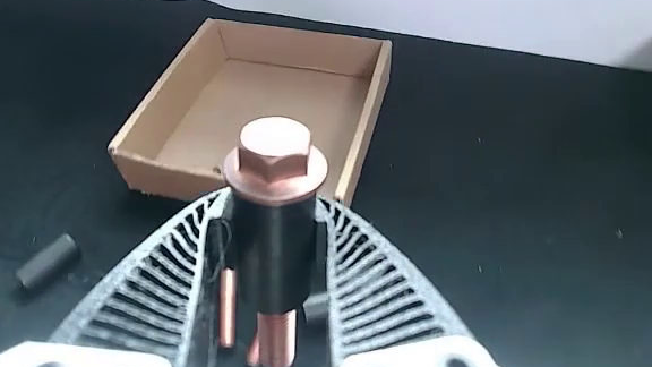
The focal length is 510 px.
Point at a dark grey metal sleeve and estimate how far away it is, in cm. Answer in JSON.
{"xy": [54, 257], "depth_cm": 31.8}
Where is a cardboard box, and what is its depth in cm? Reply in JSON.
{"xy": [238, 71], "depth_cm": 45.6}
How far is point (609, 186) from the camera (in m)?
0.342
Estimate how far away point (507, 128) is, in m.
0.388
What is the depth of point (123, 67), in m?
0.479
